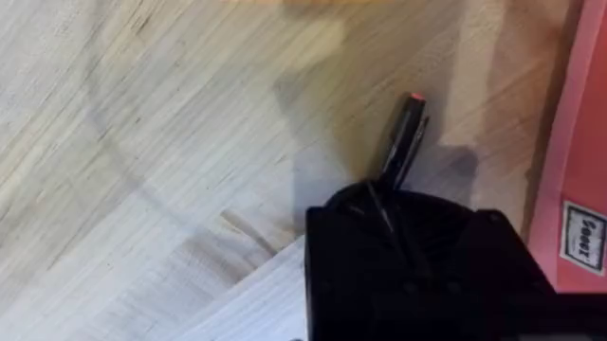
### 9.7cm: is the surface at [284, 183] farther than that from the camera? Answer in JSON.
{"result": true}

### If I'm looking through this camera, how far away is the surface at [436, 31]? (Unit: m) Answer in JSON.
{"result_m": 0.175}

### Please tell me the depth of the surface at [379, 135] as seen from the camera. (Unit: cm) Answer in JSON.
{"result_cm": 19.7}

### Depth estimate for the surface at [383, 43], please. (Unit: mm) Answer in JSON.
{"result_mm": 178}

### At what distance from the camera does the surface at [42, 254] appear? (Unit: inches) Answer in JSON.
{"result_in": 9.0}

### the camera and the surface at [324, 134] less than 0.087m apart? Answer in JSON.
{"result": false}

